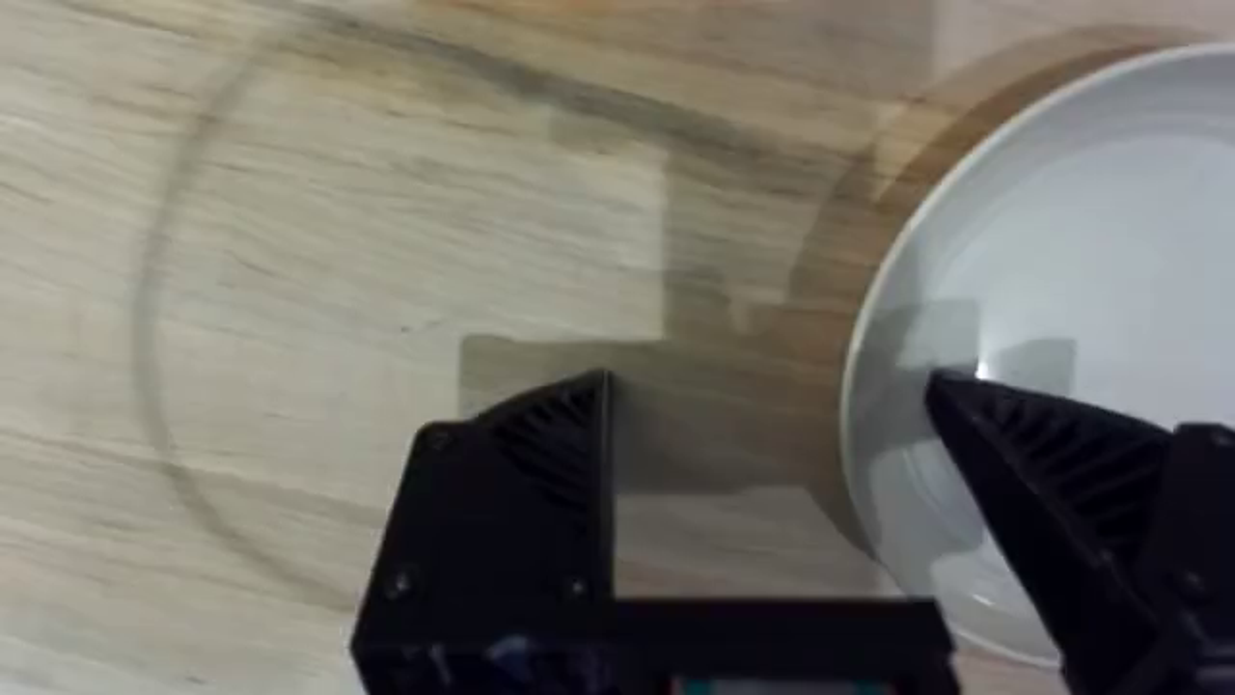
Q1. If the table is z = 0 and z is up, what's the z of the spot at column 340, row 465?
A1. Its height is 0 millimetres.

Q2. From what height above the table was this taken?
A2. The camera is at 201 millimetres.

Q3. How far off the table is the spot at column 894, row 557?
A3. It's 27 millimetres up.

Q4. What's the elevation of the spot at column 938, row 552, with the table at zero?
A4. Its height is 27 millimetres.

